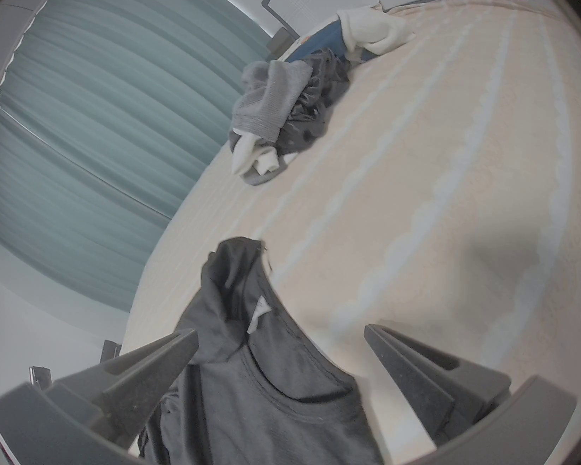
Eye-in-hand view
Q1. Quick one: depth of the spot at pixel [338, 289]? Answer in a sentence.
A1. The distance from the camera to the spot at pixel [338, 289] comes out to 5.0 inches.

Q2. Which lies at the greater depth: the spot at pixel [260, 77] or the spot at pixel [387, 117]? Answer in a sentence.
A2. Of the spot at pixel [260, 77] and the spot at pixel [387, 117], the one farther from the camera is the spot at pixel [260, 77].

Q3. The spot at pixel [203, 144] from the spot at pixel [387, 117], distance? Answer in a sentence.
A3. Between the spot at pixel [203, 144] and the spot at pixel [387, 117], the distance is 57.3 inches.

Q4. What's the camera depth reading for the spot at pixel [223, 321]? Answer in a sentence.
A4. Along the camera's viewing axis, the spot at pixel [223, 321] is 6.1 inches out.

